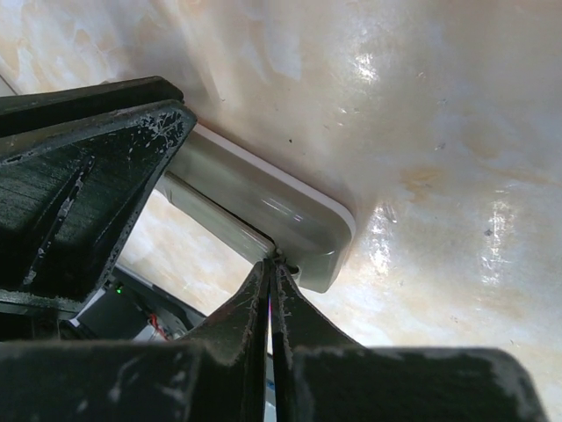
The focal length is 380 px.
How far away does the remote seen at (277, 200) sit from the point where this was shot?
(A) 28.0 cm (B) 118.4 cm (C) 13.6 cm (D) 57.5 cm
C

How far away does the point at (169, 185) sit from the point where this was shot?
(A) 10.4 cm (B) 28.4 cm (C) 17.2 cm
C

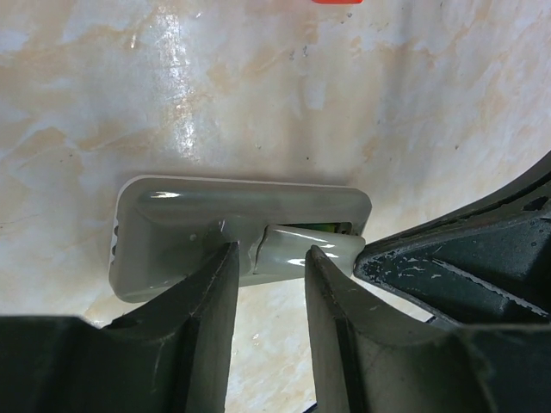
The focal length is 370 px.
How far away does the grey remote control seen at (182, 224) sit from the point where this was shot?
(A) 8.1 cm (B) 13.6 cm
B

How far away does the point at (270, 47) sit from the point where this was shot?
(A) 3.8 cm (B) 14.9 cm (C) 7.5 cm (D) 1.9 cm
B

